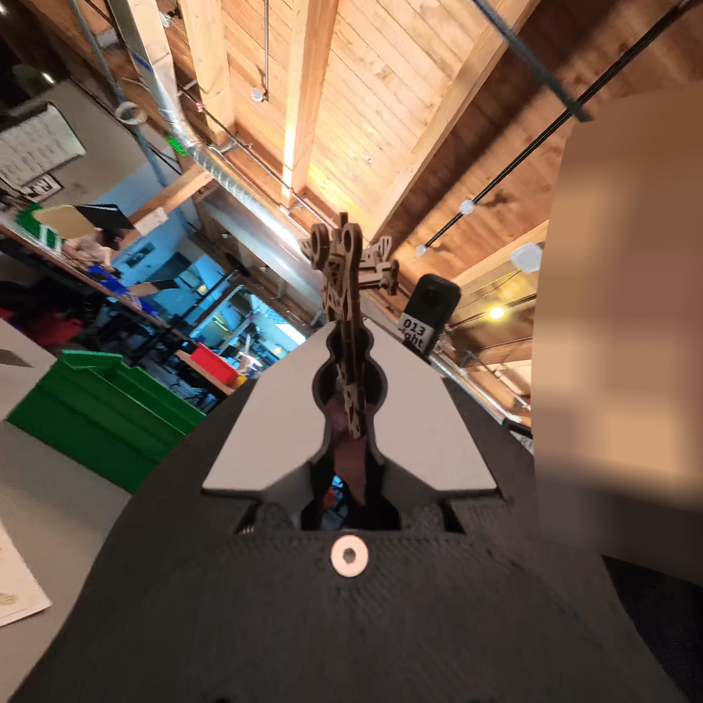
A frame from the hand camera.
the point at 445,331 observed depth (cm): 467.5
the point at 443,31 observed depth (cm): 200.2
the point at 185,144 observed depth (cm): 379.5
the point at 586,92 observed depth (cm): 176.3
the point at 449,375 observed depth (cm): 436.2
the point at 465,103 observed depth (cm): 206.4
